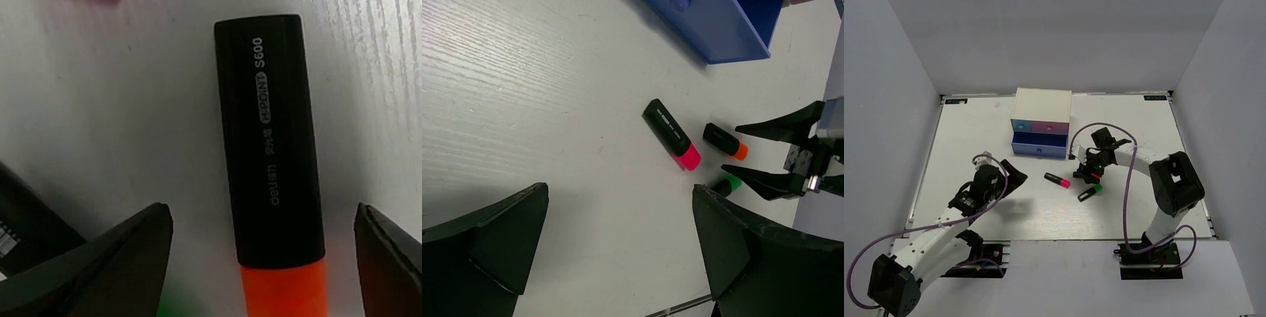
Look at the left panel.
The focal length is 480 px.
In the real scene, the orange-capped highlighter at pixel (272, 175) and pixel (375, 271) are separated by 4 cm, point to point.
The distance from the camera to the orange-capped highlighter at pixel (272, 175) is 14 cm.
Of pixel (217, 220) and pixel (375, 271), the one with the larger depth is pixel (217, 220).
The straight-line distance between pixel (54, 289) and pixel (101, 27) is 8 cm.
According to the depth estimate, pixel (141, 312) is 13 cm from the camera.
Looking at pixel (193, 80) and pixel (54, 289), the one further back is pixel (193, 80).
